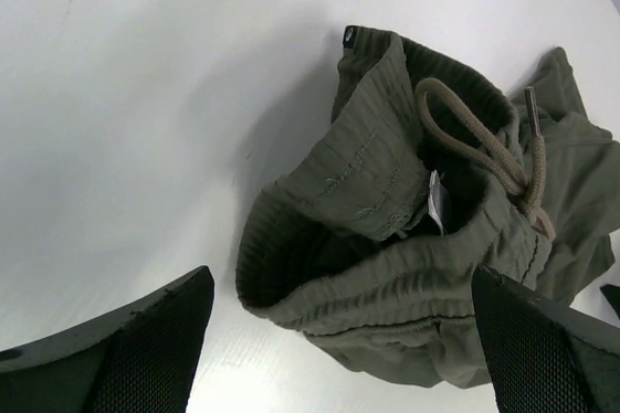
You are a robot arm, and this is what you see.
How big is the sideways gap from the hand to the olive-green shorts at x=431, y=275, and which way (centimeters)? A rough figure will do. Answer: Right by 4 centimeters
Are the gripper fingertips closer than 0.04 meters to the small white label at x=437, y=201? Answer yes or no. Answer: No
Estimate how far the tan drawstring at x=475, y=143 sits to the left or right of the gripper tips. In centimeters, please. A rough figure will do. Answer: Right by 6 centimeters
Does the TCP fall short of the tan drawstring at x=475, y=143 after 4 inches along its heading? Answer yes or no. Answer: No
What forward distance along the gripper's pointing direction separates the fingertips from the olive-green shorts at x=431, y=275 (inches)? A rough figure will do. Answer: 1 inch
